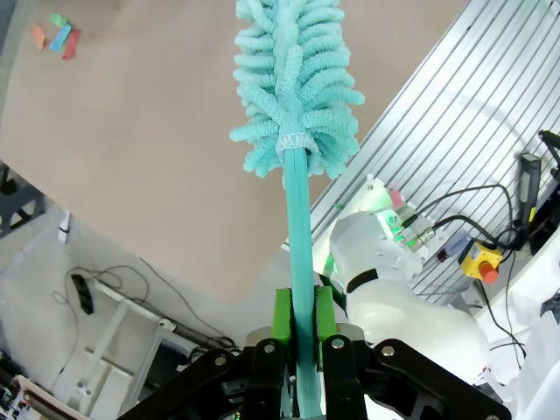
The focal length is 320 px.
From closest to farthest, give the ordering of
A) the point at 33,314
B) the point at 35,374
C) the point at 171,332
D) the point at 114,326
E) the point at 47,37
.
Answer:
the point at 47,37 → the point at 114,326 → the point at 171,332 → the point at 33,314 → the point at 35,374

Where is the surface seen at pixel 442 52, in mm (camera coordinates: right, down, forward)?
(289, -298, 476)

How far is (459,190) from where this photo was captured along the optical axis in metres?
0.596

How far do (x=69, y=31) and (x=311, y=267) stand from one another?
0.514 meters

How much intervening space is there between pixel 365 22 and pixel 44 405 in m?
1.868

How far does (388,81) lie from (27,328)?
11.599 feet

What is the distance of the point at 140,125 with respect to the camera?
1.406ft

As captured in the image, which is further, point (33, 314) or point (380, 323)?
point (33, 314)

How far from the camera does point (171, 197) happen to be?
19.01 inches

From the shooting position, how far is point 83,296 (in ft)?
6.082

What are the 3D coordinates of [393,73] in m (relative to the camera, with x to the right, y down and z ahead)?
(0.146, -0.189, 0.378)

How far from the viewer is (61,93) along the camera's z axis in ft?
1.315

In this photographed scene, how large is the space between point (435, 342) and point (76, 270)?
2.144m

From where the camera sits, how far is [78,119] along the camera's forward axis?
423 millimetres

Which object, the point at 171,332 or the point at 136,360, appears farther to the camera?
the point at 136,360

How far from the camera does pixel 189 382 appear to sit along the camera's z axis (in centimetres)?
8.9

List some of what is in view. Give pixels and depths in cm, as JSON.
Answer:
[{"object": "handle", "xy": [299, 227], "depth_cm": 13.1}]

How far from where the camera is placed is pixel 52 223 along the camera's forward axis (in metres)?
1.550
